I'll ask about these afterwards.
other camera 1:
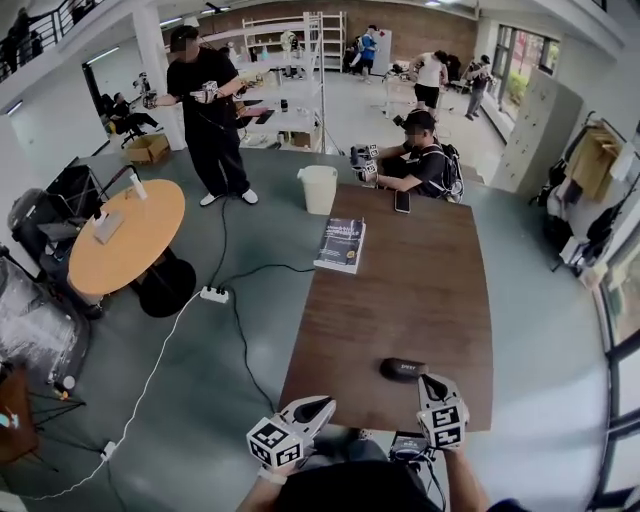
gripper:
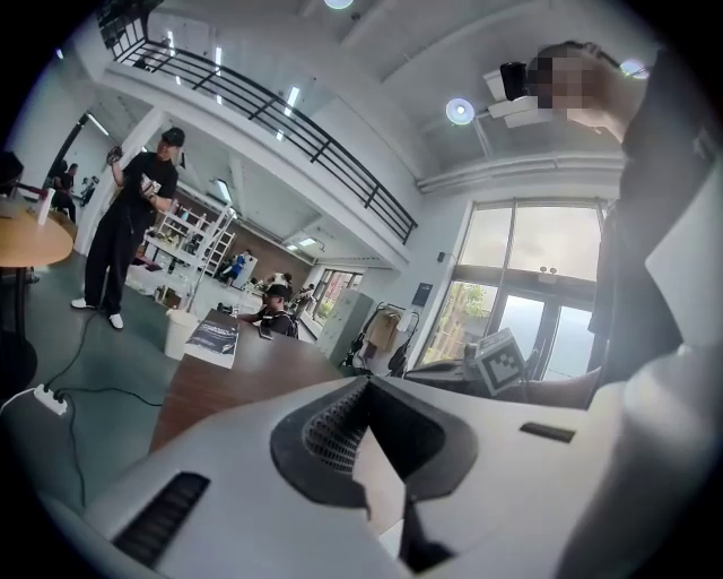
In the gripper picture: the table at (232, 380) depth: 44 centimeters
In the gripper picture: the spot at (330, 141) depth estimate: 248 centimeters
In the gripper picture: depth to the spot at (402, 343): 290 centimeters
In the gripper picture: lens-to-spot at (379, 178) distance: 326 centimeters
